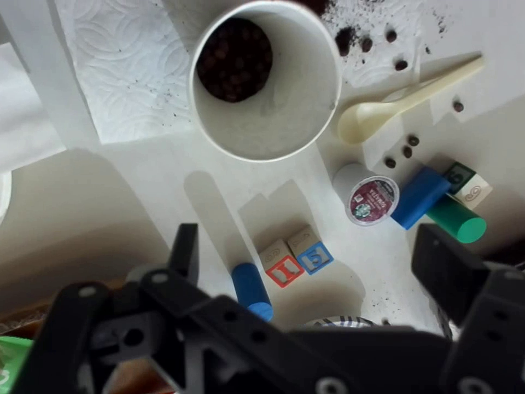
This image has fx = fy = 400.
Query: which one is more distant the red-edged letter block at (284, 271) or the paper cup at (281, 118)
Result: red-edged letter block
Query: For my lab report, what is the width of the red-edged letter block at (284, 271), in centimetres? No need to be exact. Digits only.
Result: 3
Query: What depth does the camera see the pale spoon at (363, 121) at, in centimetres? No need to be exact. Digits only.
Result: 36
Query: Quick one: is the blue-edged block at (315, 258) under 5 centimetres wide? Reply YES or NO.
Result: YES
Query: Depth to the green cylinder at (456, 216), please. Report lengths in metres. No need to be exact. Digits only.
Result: 0.37
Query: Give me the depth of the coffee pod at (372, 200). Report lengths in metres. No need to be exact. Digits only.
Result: 0.35
